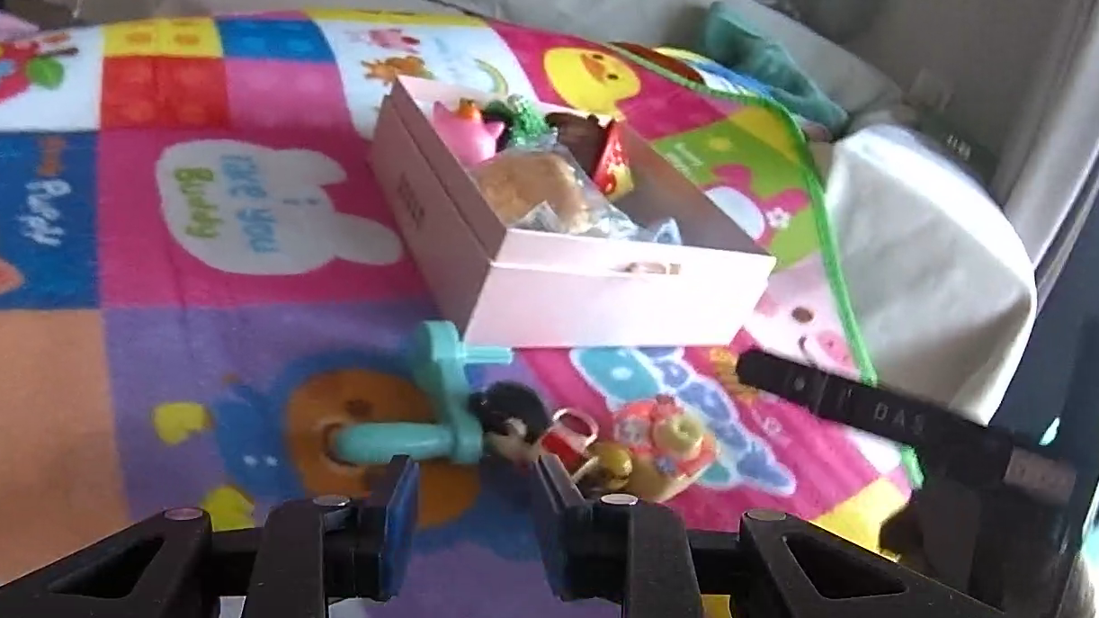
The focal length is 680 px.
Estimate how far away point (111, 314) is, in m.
0.27
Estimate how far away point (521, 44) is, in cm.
67.8
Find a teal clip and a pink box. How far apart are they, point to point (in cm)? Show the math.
Teal clip: pixel (437, 353), depth: about 28.3 cm
Pink box: pixel (513, 288), depth: about 31.6 cm
Difference in the image plane: about 4.4 cm
Depth difference = 31.6 - 28.3 = 3.3 cm
Distance = sqrt(difference in the image plane^2 + depth difference^2) = sqrt(4.4^2 + 3.3^2) = 5.5 cm
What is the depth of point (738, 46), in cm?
102.2
